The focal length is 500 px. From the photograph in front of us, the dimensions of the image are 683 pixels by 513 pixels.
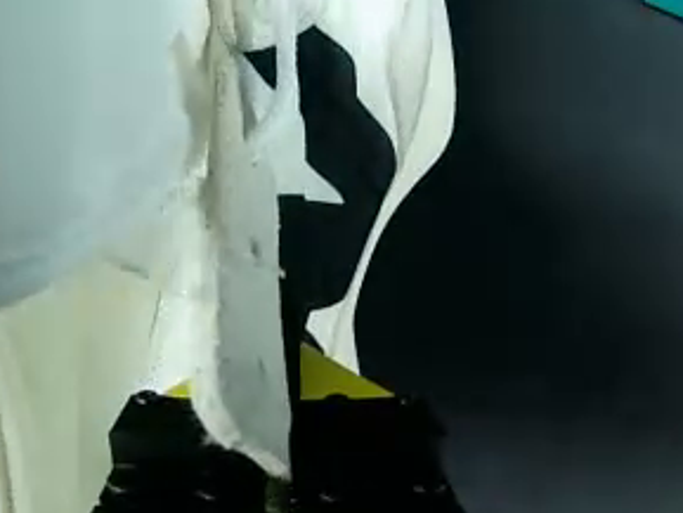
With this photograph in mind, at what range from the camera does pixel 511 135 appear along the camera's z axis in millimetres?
224

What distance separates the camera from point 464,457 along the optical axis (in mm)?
247

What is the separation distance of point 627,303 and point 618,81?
113 mm

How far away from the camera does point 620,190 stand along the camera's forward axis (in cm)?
22.3

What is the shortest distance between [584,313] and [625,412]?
70mm

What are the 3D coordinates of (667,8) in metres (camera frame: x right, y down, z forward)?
(0.183, -0.121, 0.202)

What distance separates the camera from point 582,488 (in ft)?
0.80

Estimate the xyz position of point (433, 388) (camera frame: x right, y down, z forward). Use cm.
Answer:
(4.7, 6.8, 24.4)

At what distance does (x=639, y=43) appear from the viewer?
0.694 feet

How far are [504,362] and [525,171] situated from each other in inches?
3.73

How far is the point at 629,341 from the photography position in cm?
23.2

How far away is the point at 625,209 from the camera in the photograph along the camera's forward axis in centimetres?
22.4

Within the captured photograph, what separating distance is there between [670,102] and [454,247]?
0.469 ft

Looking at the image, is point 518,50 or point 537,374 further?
point 537,374

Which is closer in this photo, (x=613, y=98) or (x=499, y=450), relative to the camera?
(x=613, y=98)

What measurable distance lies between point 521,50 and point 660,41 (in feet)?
0.29

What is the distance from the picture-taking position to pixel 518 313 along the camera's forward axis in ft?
0.77

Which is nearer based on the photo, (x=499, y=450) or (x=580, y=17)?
(x=580, y=17)

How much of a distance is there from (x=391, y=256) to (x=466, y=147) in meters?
0.06

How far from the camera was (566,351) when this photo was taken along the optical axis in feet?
0.77

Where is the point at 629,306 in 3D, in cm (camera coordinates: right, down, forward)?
(15.2, 3.2, 23.0)
